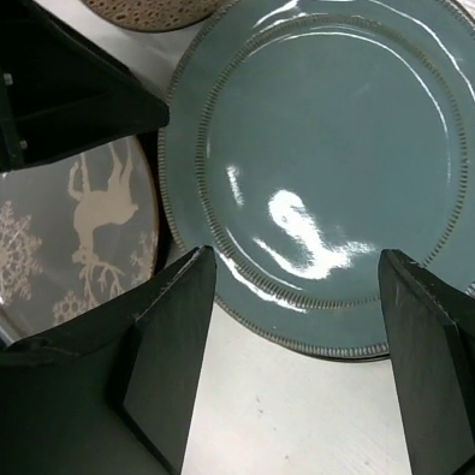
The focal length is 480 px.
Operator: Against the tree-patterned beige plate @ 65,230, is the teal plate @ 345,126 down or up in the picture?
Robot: up
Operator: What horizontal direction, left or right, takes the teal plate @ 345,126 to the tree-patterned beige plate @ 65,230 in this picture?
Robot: left
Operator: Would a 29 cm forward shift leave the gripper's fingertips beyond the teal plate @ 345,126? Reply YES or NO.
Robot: YES
